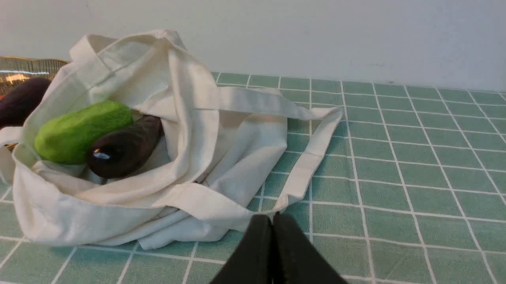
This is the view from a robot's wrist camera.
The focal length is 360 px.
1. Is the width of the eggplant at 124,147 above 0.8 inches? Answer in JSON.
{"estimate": true}
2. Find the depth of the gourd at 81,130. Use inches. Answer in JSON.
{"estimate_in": 12.6}
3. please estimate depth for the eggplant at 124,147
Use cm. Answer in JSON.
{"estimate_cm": 31.5}
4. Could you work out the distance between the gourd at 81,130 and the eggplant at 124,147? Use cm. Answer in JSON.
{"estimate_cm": 4.3}
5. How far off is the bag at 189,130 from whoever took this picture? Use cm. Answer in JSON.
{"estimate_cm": 32.6}
